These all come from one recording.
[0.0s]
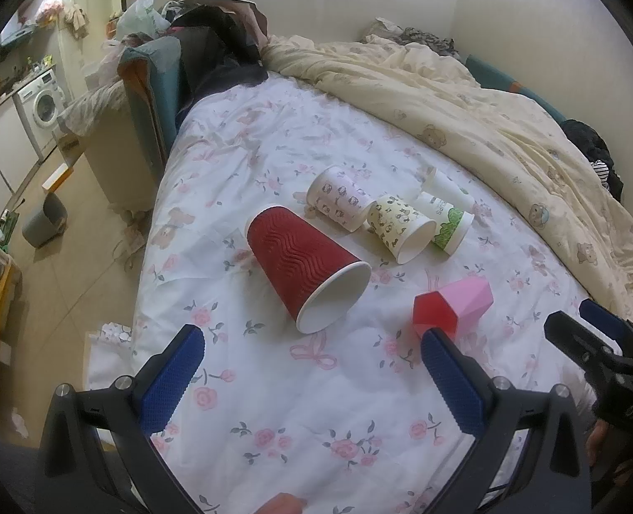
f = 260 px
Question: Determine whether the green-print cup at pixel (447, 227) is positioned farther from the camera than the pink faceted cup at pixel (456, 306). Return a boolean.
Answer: True

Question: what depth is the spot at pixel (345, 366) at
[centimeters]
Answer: 23.5

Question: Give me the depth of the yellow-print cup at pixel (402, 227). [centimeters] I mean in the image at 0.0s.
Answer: 28.0

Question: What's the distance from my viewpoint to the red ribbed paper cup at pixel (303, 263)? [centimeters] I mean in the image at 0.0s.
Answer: 21.2

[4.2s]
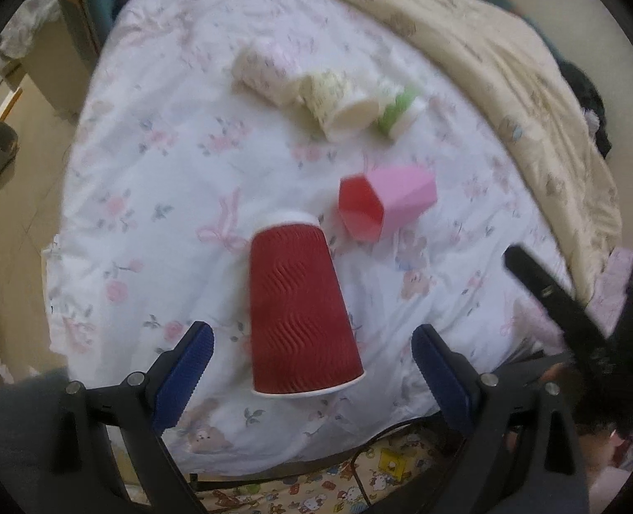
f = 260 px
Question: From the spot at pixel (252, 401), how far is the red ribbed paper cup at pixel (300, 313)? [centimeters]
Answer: 10.7

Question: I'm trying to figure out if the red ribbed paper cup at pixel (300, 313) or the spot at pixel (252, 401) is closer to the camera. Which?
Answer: red ribbed paper cup at pixel (300, 313)

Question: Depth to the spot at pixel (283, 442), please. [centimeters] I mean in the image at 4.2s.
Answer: 19.0

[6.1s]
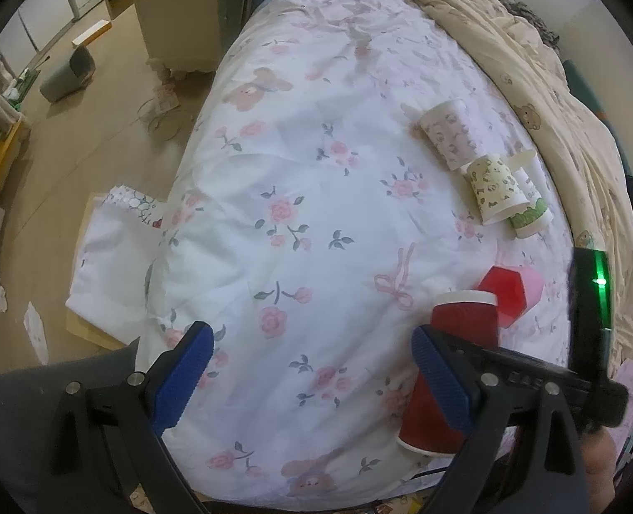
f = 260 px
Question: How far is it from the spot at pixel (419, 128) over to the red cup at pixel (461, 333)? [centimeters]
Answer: 23.3

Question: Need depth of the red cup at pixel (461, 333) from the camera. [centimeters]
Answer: 16.9

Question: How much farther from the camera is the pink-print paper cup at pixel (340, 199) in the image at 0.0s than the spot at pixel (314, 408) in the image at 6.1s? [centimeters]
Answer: 13.1

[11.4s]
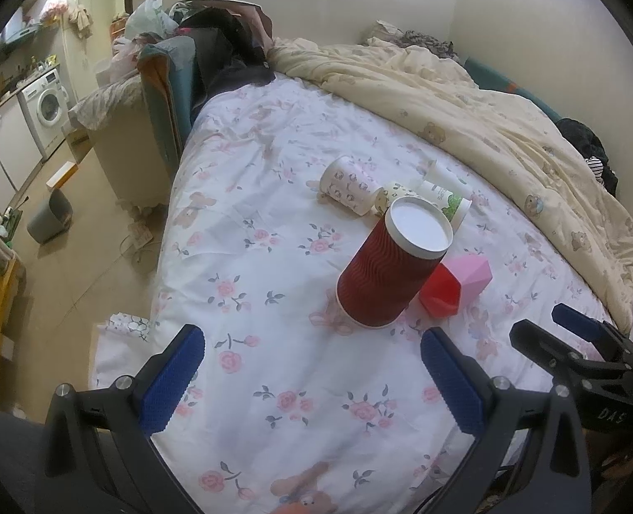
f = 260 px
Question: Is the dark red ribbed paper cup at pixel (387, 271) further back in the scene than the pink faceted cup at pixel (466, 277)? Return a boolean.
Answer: False

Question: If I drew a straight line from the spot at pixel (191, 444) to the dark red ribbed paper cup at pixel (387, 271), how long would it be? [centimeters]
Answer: 21.7

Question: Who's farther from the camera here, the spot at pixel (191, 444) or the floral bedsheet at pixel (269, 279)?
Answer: floral bedsheet at pixel (269, 279)

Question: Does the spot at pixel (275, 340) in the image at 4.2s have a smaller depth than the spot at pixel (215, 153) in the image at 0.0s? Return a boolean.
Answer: True

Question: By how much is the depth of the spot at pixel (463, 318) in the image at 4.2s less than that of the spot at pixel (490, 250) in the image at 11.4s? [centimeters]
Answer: 9.2

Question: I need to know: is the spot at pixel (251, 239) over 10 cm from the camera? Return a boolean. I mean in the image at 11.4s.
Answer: True

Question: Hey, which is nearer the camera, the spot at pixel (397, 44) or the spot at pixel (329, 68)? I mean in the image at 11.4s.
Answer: spot at pixel (329, 68)

